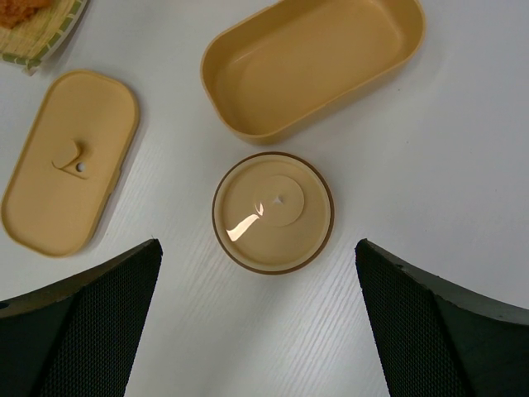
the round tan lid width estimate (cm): 10.9
